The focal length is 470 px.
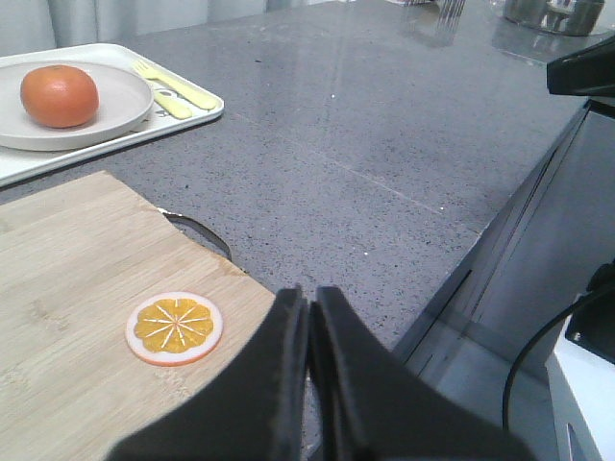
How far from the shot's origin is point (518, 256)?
118.0cm

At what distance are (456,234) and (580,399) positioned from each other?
19.6 centimetres

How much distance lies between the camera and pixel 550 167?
3.399ft

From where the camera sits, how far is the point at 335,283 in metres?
0.373

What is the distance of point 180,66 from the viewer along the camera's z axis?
2.314 feet

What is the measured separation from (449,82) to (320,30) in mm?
306

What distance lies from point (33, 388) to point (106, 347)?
0.135 feet

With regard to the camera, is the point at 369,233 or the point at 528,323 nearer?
the point at 369,233

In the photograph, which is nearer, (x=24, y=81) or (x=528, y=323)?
(x=24, y=81)

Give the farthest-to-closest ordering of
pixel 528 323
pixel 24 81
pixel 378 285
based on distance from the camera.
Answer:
pixel 528 323 → pixel 24 81 → pixel 378 285

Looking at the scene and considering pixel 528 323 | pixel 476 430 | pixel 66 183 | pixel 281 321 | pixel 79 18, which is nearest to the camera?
pixel 476 430

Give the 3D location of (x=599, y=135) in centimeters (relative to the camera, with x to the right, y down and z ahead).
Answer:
(58.4, -14.7, 95.5)

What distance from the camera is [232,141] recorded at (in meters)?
0.539

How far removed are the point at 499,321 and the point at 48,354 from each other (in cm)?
125.6

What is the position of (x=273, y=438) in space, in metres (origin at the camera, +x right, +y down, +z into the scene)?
(-0.004, 0.029, 0.060)

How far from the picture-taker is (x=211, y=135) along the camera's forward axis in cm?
54.4

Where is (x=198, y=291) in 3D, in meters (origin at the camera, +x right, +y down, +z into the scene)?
(-0.076, 0.057, 0.325)

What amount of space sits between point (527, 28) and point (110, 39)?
3.245 feet

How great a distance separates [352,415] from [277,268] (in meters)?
0.313

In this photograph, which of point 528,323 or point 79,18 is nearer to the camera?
point 79,18

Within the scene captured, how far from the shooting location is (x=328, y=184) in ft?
1.607

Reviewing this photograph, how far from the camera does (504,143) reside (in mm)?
625

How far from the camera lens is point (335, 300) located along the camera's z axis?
0.114 meters
